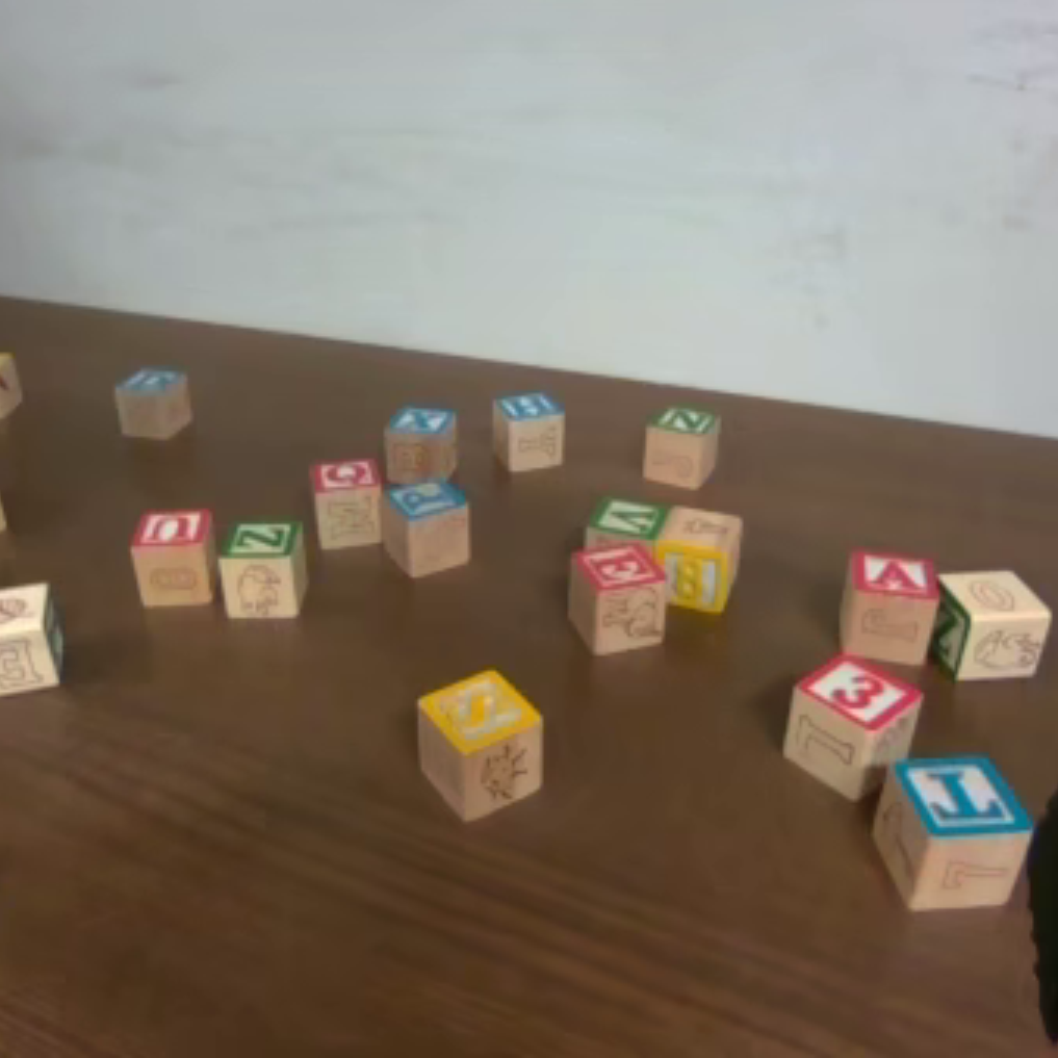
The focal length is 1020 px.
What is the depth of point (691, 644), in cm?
40.7
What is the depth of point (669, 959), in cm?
28.1
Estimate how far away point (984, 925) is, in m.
0.29
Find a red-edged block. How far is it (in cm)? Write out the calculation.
Location: (856, 710)
Opposite edges: (823, 781), (876, 668)
Apparent size = √((876 - 823)² + (781 - 668)²) = 125 px
Physical size ≈ 4.1 cm
Depth = focal length · physical size / apparent size = 1020 · 4.1 / 125 = 33.5 cm
